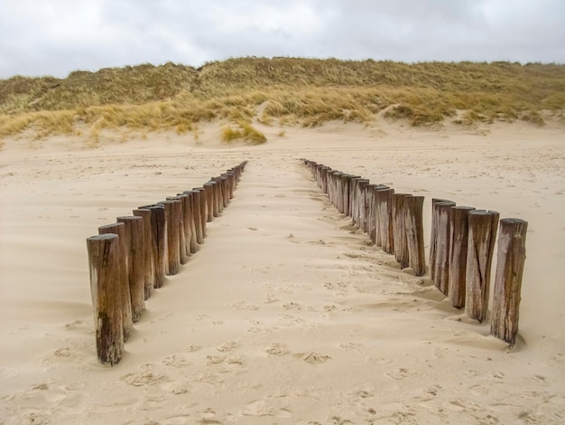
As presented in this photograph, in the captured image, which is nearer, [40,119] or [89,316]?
[89,316]

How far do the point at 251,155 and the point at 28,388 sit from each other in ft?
51.1

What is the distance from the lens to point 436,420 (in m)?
1.93

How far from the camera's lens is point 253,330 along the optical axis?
2707 millimetres

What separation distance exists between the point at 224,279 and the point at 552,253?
8.51 ft

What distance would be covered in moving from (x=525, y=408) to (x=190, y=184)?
7.84 metres

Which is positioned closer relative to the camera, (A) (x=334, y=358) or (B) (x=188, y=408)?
(B) (x=188, y=408)

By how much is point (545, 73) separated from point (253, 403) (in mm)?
43963

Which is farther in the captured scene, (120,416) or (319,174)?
(319,174)

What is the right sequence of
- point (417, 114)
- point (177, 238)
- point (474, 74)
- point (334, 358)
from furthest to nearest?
point (474, 74) > point (417, 114) > point (177, 238) > point (334, 358)

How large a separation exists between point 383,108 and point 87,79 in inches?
918

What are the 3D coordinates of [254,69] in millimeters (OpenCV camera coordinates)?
(-2030, -10214, 37719)

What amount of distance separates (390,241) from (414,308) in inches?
57.1

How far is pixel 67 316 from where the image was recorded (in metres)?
3.00

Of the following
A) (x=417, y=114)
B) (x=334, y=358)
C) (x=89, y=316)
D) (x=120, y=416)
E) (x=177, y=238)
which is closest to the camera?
(x=120, y=416)

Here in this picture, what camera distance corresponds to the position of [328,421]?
1.93 meters

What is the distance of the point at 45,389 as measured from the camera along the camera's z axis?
7.11 ft

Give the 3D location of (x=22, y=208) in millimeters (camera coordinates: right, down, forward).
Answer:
(-3229, -50, 6551)

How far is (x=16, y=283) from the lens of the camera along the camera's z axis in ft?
11.2

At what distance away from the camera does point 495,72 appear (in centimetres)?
3881

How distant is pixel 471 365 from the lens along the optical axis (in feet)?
7.72

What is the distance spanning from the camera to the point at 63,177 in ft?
37.9

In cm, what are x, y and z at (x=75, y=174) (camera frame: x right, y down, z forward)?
(-486, -90, 1238)
